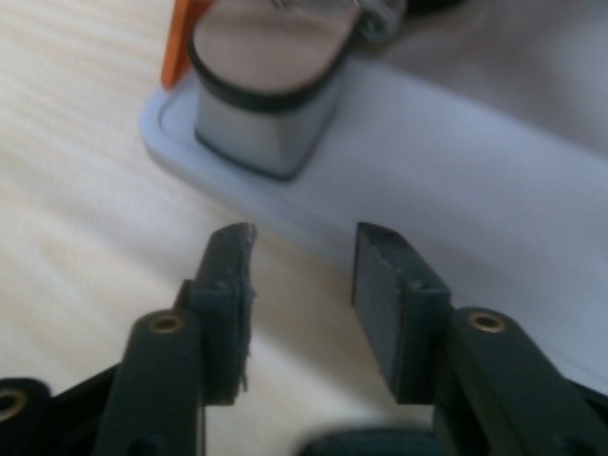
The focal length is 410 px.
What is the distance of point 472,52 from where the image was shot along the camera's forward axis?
0.710 ft

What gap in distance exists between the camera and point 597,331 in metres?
0.162

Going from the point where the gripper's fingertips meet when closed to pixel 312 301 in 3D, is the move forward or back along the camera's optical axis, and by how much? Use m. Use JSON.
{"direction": "forward", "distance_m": 0.056}

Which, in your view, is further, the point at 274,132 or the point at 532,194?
the point at 532,194

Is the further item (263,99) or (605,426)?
(263,99)

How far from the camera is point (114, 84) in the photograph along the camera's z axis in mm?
204

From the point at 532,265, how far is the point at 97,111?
20.7cm

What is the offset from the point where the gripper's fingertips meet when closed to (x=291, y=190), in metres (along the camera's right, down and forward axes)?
(-0.004, -0.022, 0.063)

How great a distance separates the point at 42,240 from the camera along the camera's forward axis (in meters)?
0.168

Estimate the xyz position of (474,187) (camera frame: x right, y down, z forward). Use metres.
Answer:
(0.072, -0.017, 0.183)

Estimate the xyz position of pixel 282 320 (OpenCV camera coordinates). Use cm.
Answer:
(-0.9, 3.7, 16.4)

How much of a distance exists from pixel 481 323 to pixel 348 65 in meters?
0.163

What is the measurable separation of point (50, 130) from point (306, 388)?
6.65 inches

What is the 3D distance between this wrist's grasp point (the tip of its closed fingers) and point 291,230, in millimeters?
57

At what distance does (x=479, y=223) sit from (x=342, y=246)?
5.7cm

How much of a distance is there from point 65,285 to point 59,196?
0.043 metres

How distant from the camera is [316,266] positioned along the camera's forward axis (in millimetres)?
174

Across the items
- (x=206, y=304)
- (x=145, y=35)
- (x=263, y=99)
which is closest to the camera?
(x=206, y=304)

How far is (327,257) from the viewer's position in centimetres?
17.0

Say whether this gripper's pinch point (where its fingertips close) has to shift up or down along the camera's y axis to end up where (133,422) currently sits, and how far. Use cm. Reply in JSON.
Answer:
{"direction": "down", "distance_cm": 1.7}

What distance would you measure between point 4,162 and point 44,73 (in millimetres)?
55

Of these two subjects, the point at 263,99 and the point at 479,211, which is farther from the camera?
the point at 479,211

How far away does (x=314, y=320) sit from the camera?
0.543ft

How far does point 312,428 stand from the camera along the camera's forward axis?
15.0cm

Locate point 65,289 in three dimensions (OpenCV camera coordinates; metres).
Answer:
(-0.098, 0.025, 0.161)

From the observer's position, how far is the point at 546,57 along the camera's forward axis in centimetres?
21.7

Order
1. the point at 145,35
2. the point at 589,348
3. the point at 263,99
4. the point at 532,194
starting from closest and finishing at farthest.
the point at 263,99 < the point at 589,348 < the point at 532,194 < the point at 145,35
